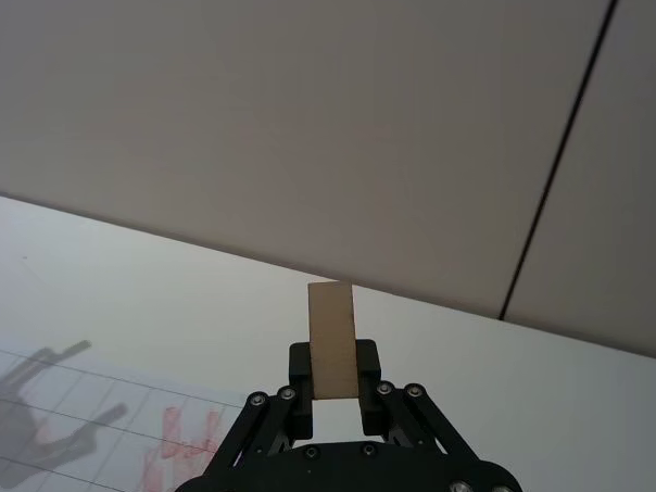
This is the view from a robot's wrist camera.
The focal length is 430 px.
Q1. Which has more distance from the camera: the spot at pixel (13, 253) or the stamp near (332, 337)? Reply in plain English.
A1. Probably the spot at pixel (13, 253).

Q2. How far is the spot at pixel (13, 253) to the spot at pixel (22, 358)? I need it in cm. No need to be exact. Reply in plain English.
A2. Approximately 14 centimeters.

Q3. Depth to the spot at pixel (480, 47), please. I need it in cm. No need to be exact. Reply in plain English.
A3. Close to 28 centimeters.

